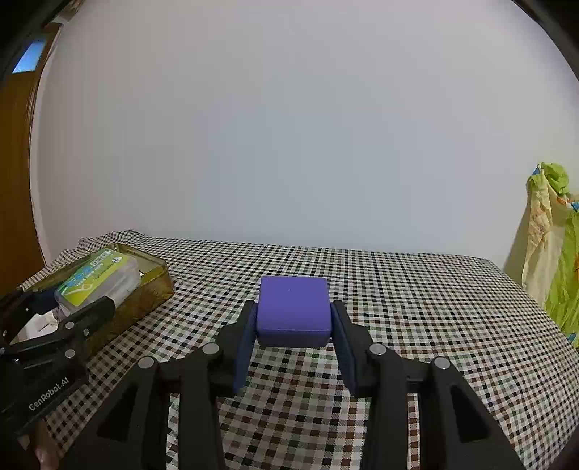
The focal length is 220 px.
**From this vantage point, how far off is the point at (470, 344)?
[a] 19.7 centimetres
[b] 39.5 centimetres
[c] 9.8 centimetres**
[a] 19.7 centimetres

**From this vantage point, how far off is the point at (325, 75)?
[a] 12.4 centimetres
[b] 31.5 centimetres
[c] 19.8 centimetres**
[b] 31.5 centimetres

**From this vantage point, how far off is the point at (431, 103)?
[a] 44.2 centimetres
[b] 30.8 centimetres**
[b] 30.8 centimetres

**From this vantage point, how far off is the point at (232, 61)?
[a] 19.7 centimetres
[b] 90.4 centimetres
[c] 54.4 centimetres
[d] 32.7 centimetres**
[d] 32.7 centimetres

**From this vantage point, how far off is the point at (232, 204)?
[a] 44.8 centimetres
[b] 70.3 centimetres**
[a] 44.8 centimetres

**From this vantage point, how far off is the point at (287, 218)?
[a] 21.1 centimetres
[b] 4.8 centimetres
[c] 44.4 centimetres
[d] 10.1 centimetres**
[c] 44.4 centimetres

